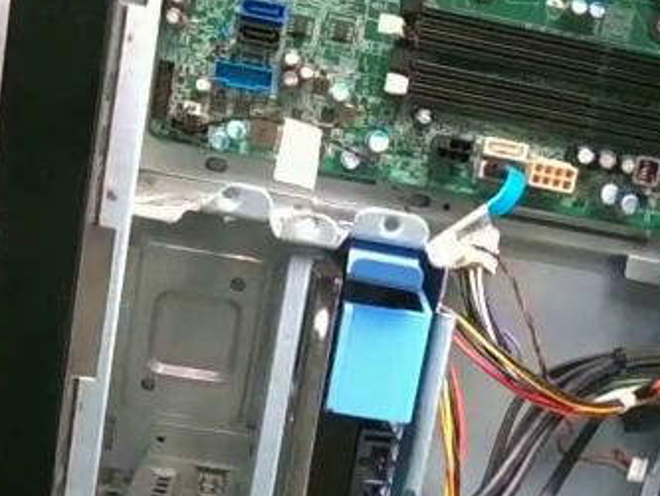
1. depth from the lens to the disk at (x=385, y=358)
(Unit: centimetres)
Roughly 18.2 cm from the viewpoint.
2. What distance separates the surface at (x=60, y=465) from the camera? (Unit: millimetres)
Somewhere near 163 mm.
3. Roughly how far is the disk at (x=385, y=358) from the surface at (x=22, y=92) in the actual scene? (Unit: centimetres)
It's about 9.6 cm.
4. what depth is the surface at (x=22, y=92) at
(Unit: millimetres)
I'd estimate 154 mm.
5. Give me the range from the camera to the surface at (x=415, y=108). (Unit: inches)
Its depth is about 12.6 in.
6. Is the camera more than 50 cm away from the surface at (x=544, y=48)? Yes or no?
no
